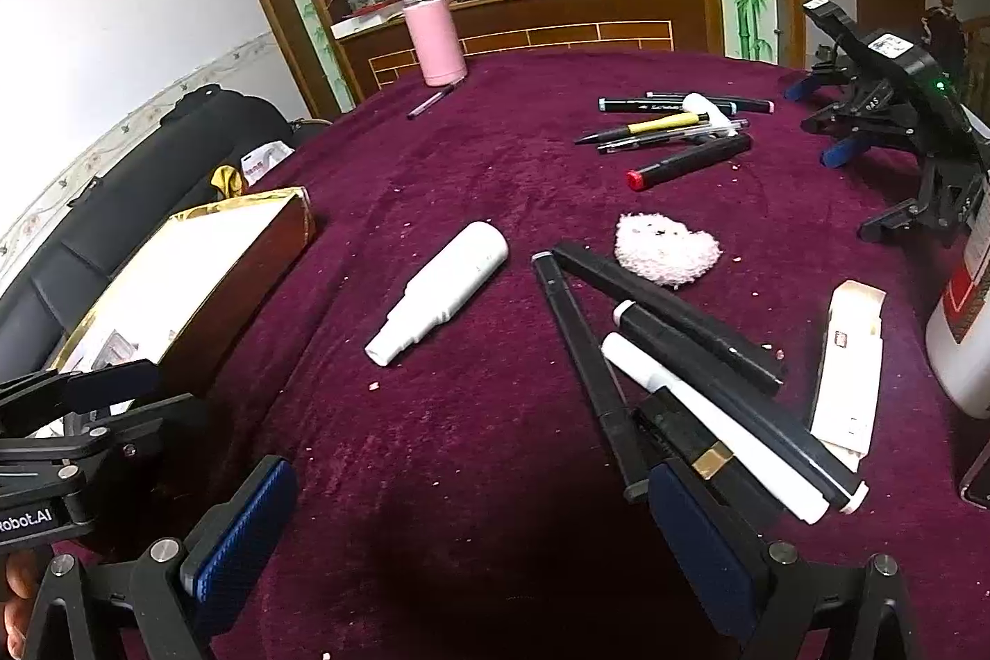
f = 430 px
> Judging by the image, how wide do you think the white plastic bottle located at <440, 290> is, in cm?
3.2cm.
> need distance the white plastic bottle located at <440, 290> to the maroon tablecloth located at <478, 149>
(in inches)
8.7in.
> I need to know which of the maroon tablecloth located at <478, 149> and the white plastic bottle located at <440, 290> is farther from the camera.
The maroon tablecloth.
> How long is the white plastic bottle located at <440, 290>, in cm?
10.1cm.
